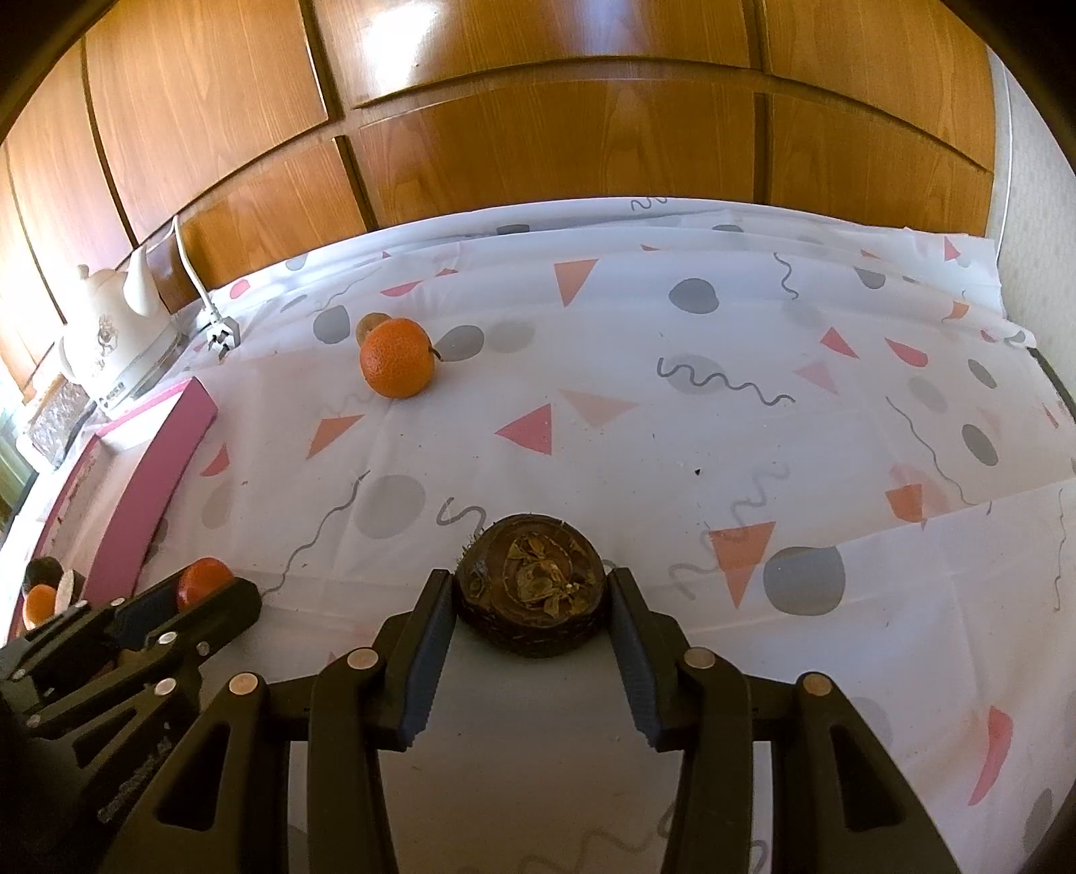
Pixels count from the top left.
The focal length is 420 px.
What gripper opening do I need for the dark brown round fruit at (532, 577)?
42 millimeters.
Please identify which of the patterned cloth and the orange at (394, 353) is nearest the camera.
The patterned cloth.
